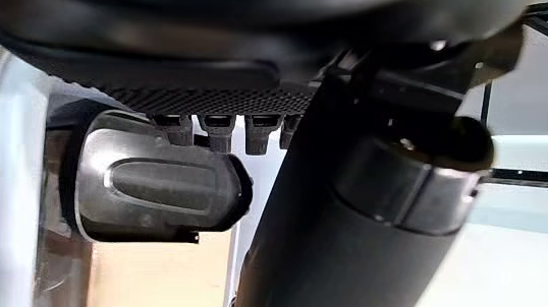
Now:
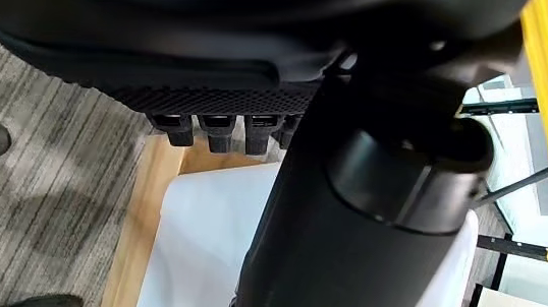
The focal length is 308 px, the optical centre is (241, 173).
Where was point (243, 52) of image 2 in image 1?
on the gripper
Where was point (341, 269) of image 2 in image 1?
on the gripper
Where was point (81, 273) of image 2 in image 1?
out of view
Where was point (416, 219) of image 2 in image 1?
on the gripper
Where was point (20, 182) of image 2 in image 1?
out of view
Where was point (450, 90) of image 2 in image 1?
on the gripper
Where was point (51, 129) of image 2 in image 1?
out of view
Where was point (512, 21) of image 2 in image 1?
on the gripper
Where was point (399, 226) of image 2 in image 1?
on the gripper
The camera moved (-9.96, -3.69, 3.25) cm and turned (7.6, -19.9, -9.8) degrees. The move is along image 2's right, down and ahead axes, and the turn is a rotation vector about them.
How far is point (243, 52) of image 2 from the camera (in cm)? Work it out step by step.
In image 1: it moves with the camera, so can't triangulate
Depth by eye ≈ 4.9 cm
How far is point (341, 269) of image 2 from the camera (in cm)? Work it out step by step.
In image 1: it moves with the camera, so can't triangulate
Depth by eye ≈ 4.7 cm
